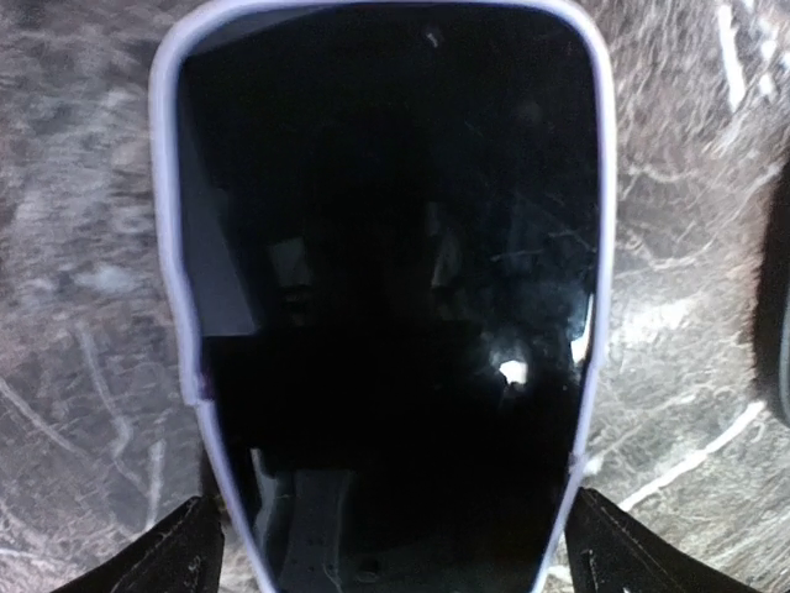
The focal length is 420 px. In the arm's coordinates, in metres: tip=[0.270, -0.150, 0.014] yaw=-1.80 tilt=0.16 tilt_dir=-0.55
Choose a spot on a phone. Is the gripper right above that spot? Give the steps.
Phone: pixel (389, 297)
Where the gripper would land: (395, 523)
Error right in the picture ≈ -0.001 m
Error up in the picture ≈ 0.056 m
Picture right, in the arm's axes = (cos(yaw), sin(yaw)) = (cos(-1.80), sin(-1.80)) = (-0.227, -0.974)
Picture up, in the arm's axes = (-sin(yaw), cos(yaw)) = (0.974, -0.227)
Move = error right × picture right + error up × picture up = -0.001 × (-0.227, -0.974) + 0.056 × (0.974, -0.227) = (0.055, -0.012) m
Goal = tip + move = (0.270, -0.150) + (0.055, -0.012) = (0.325, -0.162) m
Length of the move = √(0.055² + (-0.012)²) = 0.056 m
Lined up (within 0.02 m)? 0.056 ≥ 0.02, so no
